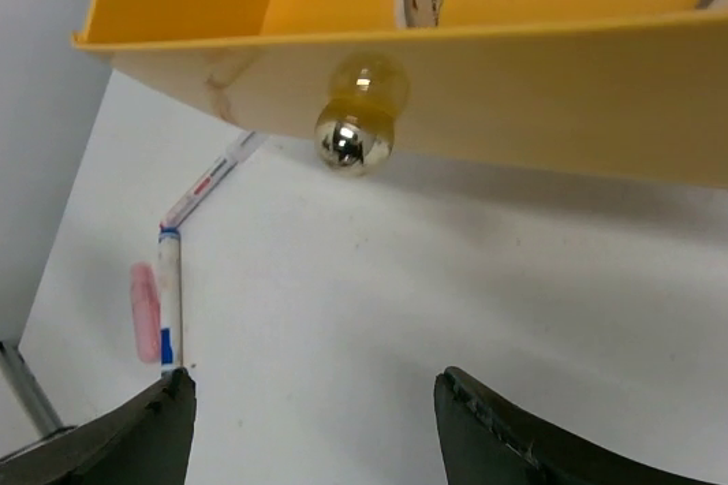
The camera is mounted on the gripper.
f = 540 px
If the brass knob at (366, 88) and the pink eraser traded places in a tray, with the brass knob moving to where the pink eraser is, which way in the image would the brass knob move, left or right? left
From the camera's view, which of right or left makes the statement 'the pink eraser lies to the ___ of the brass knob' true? left
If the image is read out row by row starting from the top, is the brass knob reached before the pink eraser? yes
